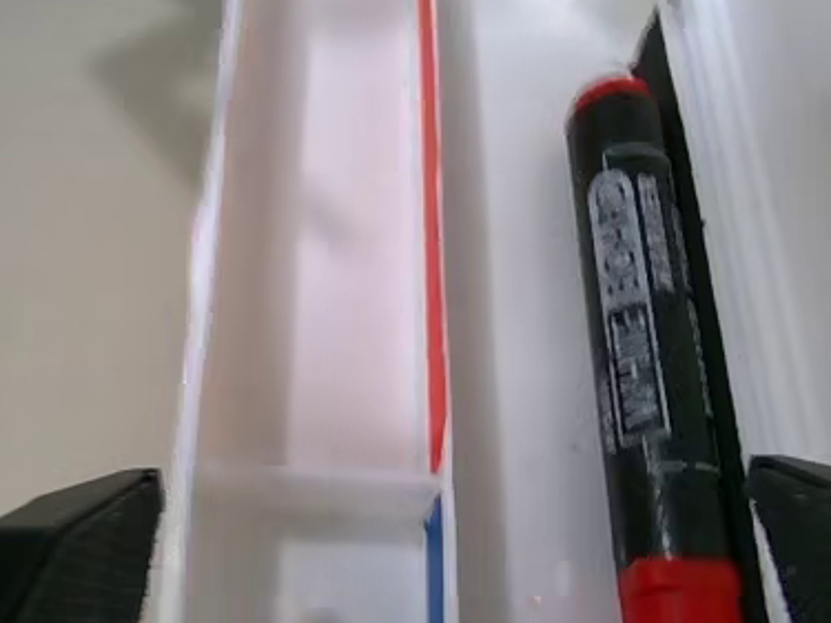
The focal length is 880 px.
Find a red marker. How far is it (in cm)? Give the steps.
Position in the image: (659, 530)
Opposite edges: (603, 452), (716, 438)
Span in the image = sqrt((716 - 603)**2 + (452 - 438)**2) = 114 px
Actual span ~ 1.7 cm
Depth = focal length * actual span / span in the image = 880 * 1.7 / 114 = 13.1 cm
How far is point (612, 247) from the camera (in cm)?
14.6
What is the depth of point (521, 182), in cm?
16.8
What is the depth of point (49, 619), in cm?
7.1
